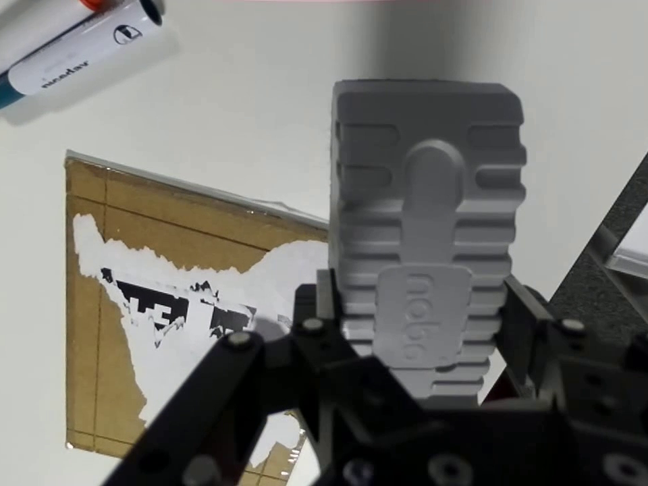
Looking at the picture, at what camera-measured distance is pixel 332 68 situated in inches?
9.99

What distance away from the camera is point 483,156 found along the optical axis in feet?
0.446

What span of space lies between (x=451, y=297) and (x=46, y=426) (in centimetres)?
43.0

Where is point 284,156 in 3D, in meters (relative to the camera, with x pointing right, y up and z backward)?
(-0.024, 0.052, -0.281)

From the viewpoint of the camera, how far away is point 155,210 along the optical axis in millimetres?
302

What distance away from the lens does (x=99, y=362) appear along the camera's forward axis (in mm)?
375

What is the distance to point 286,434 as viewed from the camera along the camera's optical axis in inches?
15.84

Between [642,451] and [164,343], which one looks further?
[164,343]

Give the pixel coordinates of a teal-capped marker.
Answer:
[75,57]

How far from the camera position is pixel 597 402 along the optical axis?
0.291ft

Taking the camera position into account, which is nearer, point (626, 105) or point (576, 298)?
point (626, 105)

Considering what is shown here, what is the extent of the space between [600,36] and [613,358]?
0.632 feet

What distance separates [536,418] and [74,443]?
1.513 feet

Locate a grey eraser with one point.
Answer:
(428, 223)

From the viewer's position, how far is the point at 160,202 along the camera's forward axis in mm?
299

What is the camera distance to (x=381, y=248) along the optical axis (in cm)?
14.3

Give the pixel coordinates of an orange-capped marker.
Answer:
(28, 40)

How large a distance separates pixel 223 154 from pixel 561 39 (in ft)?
0.645

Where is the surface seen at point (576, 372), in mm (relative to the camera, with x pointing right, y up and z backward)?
(54, -28, -99)

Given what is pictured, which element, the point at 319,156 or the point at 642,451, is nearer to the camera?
the point at 642,451
